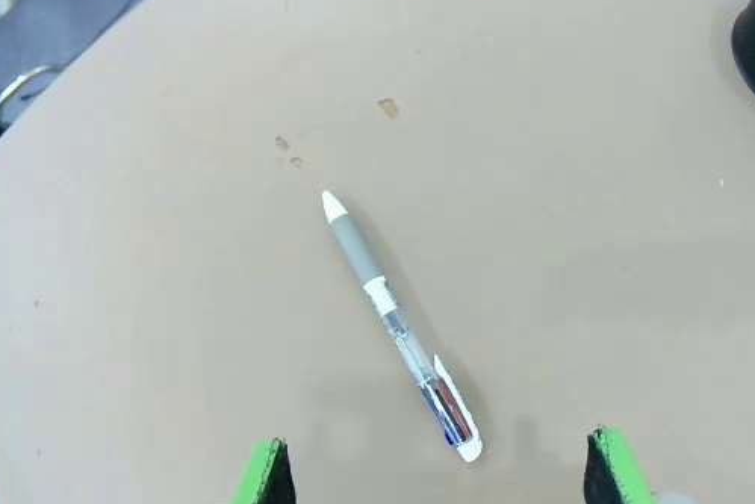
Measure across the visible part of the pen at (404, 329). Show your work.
Actual size ≈ 13.9 cm
Endpoints: (327, 191), (476, 457)
Apparent size = √((476 − 327)² + (457 − 191)²) = 305 px
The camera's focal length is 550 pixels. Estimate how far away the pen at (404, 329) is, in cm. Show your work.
Depth = focal length × actual size ÷ apparent size = 550 × 13.9 ÷ 305 = 25.1 cm
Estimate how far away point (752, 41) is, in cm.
21.8
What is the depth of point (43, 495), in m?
0.27
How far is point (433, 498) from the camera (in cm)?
23.8
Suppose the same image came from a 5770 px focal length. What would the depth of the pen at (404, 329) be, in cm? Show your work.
Depth = focal length × actual size ÷ apparent size = 5770 × 13.9 ÷ 305 = 263.0 cm
